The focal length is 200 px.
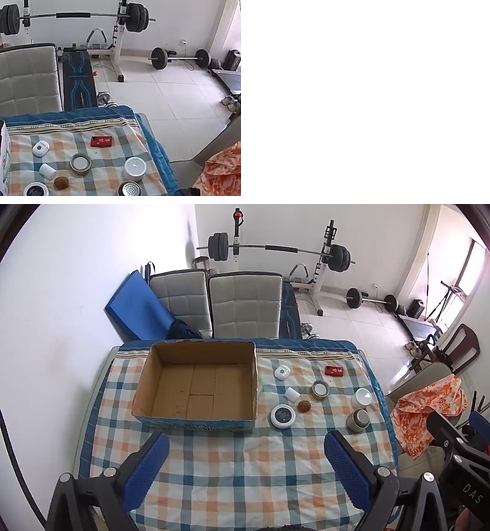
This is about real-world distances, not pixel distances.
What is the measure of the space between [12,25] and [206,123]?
2.363 meters

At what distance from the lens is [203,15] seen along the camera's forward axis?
8.580 feet

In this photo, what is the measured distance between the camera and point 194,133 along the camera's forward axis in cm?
200.7

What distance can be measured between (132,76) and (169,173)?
6.679 feet

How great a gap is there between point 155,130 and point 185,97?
0.860 metres

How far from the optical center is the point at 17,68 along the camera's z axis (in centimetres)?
98.4

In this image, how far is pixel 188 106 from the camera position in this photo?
7.756ft

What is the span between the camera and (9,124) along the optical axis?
0.666m

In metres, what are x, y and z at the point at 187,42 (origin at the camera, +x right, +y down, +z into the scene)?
(1.024, -0.862, 2.877)

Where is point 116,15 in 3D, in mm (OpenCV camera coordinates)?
(-16, -939, 2160)

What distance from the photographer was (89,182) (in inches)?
21.98

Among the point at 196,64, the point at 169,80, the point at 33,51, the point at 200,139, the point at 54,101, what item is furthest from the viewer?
the point at 196,64

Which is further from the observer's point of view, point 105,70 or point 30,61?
point 105,70

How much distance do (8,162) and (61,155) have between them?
0.587ft

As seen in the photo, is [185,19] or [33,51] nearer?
[33,51]

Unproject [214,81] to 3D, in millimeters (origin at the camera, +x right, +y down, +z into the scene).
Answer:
(1564, -314, 3097)

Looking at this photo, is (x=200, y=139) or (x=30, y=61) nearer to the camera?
(x=30, y=61)

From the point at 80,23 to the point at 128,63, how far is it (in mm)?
925

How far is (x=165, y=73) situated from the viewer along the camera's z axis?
287.2 centimetres

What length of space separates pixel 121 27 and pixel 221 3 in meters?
1.671

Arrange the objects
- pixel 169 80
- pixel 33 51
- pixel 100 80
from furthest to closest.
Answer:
pixel 169 80 > pixel 100 80 > pixel 33 51

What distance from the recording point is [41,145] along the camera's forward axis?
0.622 meters

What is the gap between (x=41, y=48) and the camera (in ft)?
3.204
